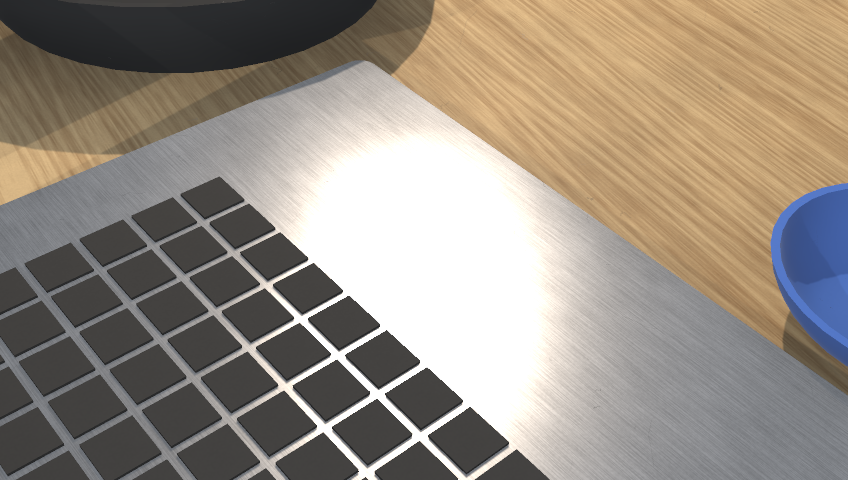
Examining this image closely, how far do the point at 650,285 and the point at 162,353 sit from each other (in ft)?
0.511

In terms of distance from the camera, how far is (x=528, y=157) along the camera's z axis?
0.401 metres

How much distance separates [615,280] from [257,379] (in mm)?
121

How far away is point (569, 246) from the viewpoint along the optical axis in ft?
1.134

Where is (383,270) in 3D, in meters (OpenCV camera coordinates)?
(-0.013, 0.010, 0.334)

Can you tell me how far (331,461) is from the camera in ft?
0.906

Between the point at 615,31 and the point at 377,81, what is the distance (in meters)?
0.128

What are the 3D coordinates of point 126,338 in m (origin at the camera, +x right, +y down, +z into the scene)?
(-0.089, 0.030, 0.306)

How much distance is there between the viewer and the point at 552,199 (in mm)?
364

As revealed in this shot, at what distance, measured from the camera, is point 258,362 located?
0.992 ft

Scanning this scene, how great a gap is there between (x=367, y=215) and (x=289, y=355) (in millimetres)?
69

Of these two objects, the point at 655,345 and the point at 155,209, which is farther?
the point at 155,209

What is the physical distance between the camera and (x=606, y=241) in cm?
34.8

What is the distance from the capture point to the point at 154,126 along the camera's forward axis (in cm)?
40.7

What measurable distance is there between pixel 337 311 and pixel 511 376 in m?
0.058

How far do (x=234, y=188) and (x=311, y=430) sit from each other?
11.1 cm

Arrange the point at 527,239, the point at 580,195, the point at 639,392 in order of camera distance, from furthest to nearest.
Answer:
the point at 580,195 → the point at 527,239 → the point at 639,392

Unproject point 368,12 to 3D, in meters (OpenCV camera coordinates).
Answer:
(-0.026, -0.107, 0.480)

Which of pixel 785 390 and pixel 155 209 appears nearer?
pixel 785 390

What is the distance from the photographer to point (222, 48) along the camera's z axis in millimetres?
423

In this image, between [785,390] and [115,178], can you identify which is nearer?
[785,390]

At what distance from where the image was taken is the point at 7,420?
0.283m

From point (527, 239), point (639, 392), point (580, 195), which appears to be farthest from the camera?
point (580, 195)
